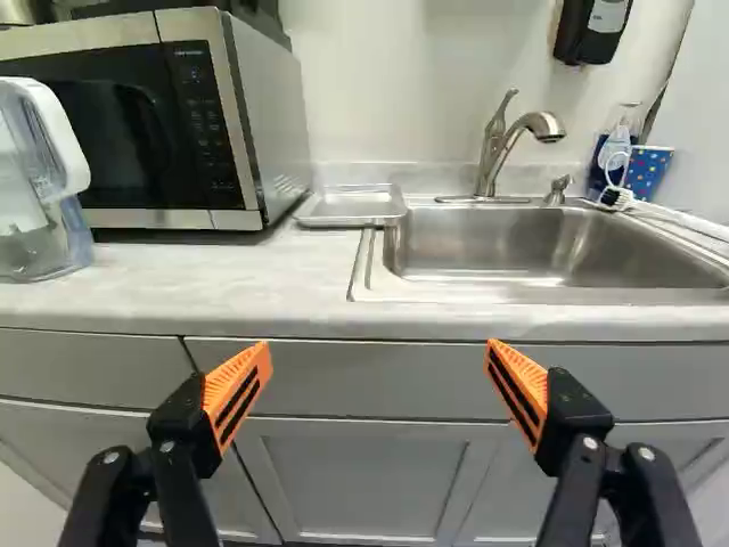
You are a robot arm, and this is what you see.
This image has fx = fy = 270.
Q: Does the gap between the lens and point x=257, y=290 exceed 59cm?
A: no
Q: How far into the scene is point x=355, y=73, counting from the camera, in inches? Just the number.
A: 27.2
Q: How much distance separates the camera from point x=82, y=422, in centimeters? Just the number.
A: 42.1
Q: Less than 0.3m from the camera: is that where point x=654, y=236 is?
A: no
